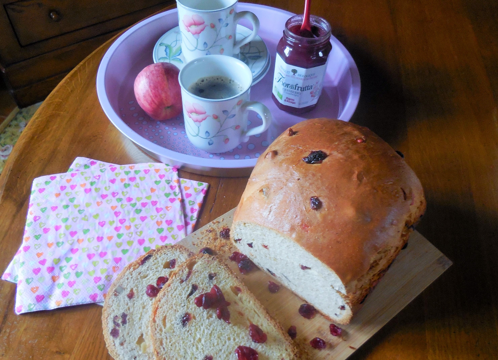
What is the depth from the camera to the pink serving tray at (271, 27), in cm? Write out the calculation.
Opposite edges: (96, 89), (359, 89)
True span parallel to the image plane ≈ 35.8 cm
Span in the image = 359 - 96 = 263 px
Focal length ≈ 420 px
Depth = focal length · true span / span in the image = 420 · 35.8 / 263 = 57.2 cm
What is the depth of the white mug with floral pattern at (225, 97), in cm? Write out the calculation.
Opposite edges: (221, 54), (221, 152)
True span parallel to the image plane ≈ 11.5 cm
Span in the image = 152 - 54 = 98 px
Depth = focal length · true span / span in the image = 420 · 11.5 / 98 = 49.3 cm
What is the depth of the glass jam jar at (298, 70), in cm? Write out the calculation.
Opposite edges: (312, 15), (288, 112)
True span parallel to the image plane ≈ 11.9 cm
Span in the image = √((312 - 288)² + (112 - 15)²) = 100 px
Depth = focal length · true span / span in the image = 420 · 11.9 / 100 = 50.0 cm
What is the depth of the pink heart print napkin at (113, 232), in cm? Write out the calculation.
Opposite edges: (16, 312), (207, 183)
True span parallel to the image plane ≈ 25.5 cm
Span in the image = √((207 - 16)² + (312 - 183)²) = 230 px
Depth = focal length · true span / span in the image = 420 · 25.5 / 230 = 46.6 cm
